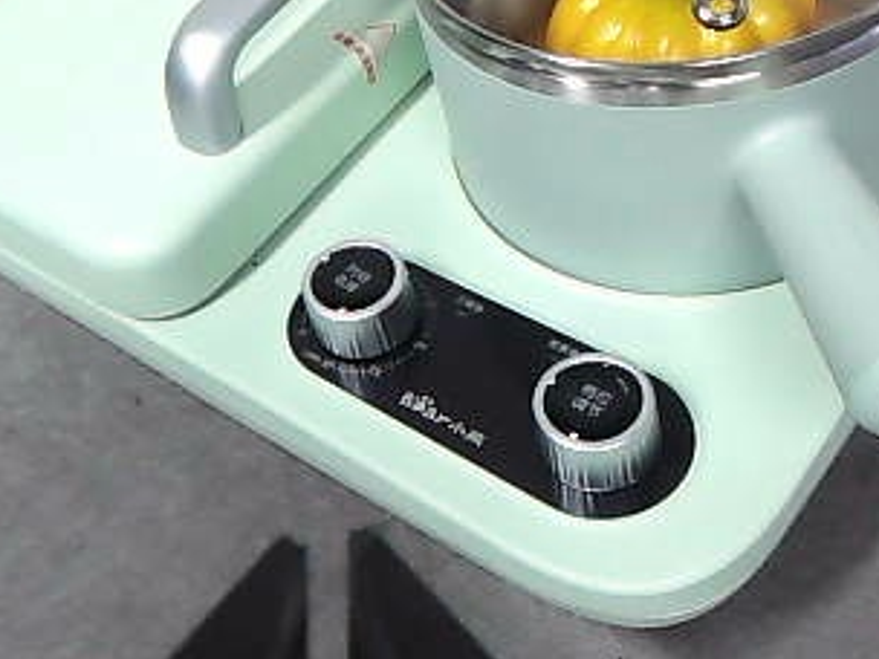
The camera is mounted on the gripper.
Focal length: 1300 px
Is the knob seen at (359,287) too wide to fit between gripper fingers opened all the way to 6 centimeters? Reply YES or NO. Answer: NO
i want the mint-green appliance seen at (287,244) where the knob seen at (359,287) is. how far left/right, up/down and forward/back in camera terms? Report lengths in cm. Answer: right by 2.3, then down by 1.4, then back by 4.3
